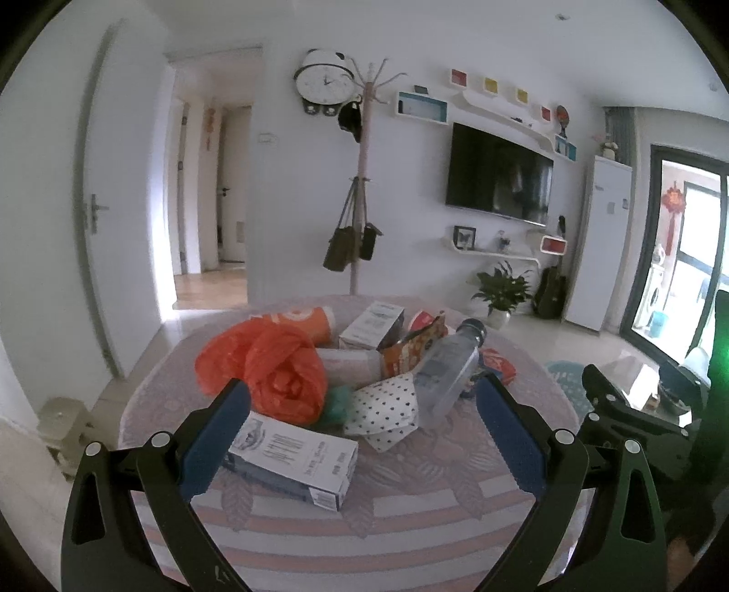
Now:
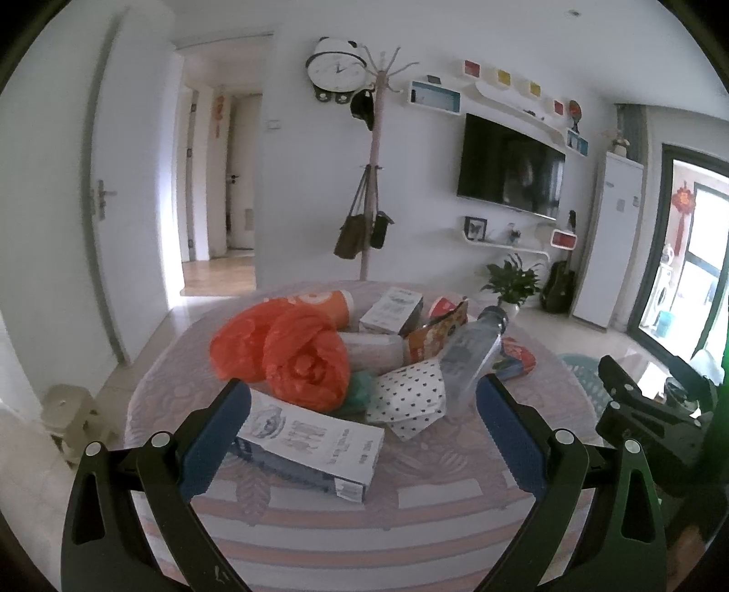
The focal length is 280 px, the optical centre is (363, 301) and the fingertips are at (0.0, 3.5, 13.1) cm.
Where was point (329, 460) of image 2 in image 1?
[305, 470]
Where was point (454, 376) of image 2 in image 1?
[428, 390]
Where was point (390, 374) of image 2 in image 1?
[366, 388]
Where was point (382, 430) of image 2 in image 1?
[356, 442]
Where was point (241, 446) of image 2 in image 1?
[225, 457]
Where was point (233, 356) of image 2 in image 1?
[217, 372]
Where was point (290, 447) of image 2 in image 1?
[270, 458]
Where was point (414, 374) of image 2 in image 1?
[389, 388]
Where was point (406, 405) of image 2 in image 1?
[381, 418]
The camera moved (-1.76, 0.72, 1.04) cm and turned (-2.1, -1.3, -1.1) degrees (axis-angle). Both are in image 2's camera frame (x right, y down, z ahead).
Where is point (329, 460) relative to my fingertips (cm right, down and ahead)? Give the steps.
Same point in image 1: (305, 470)
Lens distortion: too large to triangulate
Depth ≈ 16.6 cm
Right of the camera ≈ -2.3 cm
Down from the camera ≈ 10.7 cm
Offset = (right, down, depth) - fingertips = (-2.3, 10.7, 16.6) - (0.0, 3.5, 13.1) = (-2.3, 7.2, 3.5) cm
Between the fingers? no
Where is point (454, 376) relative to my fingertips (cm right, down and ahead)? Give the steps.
Same point in image 1: (428, 390)
Lens distortion: small
Corrected for the turn = (428, 390) rotated by (2.1, 1.3, 1.1) degrees = (432, 381)
Disparity in x = 432 - 454 = -22 px
Pixels from centre = 432 - 363 = 69 px
Depth = (focal length × move right - pixels from centre × move ahead) / disparity = (280 × (-1.76) - 69 × 1.04) / (-22) = (-492.8 - 71.76) / (-22) = -564.56 / (-22) = 25.7 cm
Right of the camera ≈ 8.9 cm
Down from the camera ≈ 7.3 cm
Offset = (right, down, depth) - fingertips = (8.9, 7.3, 25.7) - (0.0, 3.5, 13.1) = (8.9, 3.8, 12.6) cm
Between the fingers? no
